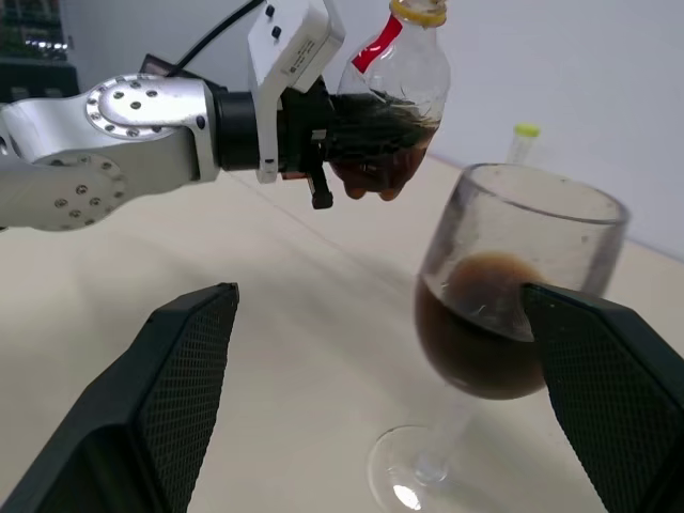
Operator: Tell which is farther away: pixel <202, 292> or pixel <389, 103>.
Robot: pixel <389, 103>
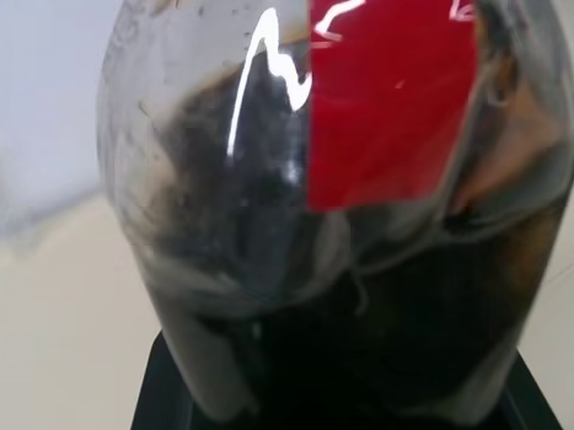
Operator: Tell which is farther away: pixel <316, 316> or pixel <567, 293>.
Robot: pixel <567, 293>
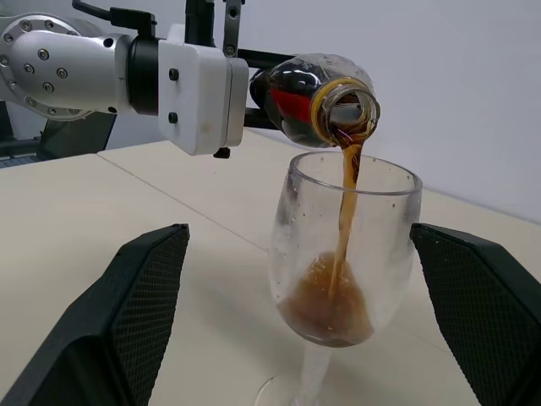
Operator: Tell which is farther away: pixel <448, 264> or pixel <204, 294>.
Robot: pixel <204, 294>
